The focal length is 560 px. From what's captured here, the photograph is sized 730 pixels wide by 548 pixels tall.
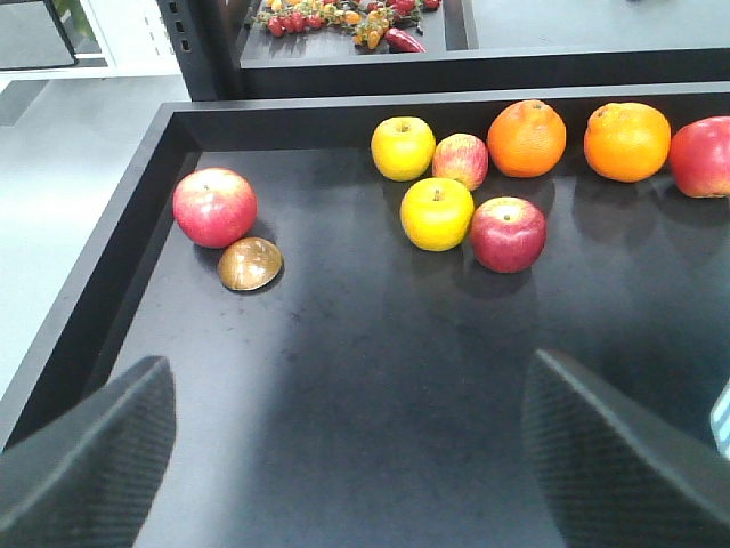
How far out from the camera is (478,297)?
592 millimetres

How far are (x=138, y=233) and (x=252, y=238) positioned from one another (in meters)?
0.132

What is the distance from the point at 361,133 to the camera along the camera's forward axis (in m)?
0.775

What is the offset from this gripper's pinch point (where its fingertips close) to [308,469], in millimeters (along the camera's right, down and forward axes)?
(-34, 157, 359)

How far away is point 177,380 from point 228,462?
0.105 meters

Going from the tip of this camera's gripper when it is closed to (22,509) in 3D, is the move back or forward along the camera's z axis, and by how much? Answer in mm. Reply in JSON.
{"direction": "back", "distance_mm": 54}

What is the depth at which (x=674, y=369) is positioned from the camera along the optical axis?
0.518 metres

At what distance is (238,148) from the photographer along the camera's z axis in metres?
0.804

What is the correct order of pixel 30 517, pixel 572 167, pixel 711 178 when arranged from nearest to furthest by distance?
pixel 30 517, pixel 711 178, pixel 572 167

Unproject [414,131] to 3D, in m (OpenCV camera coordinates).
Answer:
(0.081, -0.144, 0.694)

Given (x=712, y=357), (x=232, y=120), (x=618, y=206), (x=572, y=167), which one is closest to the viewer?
(x=712, y=357)

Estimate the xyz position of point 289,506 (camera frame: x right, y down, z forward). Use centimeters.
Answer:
(-4.8, 20.8, 46.0)

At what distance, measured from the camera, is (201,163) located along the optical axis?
2.605 feet

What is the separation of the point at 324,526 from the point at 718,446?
0.323 m

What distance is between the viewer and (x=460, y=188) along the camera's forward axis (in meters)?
0.623

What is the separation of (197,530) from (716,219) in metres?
0.625

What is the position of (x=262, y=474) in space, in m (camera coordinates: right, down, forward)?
(-0.072, 0.190, 0.480)

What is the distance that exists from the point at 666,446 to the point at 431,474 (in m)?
0.420

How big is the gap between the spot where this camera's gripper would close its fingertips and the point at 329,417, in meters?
0.410

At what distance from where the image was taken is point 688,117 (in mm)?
722

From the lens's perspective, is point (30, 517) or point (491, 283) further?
point (491, 283)

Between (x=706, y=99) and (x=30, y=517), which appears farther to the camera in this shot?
(x=706, y=99)

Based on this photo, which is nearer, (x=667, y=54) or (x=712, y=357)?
(x=712, y=357)

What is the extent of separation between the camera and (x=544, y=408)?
111 mm

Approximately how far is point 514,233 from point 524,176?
159 millimetres

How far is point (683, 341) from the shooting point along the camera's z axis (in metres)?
0.538

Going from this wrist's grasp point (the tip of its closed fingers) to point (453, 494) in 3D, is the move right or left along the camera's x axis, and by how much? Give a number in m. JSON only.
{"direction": "right", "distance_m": 0.084}
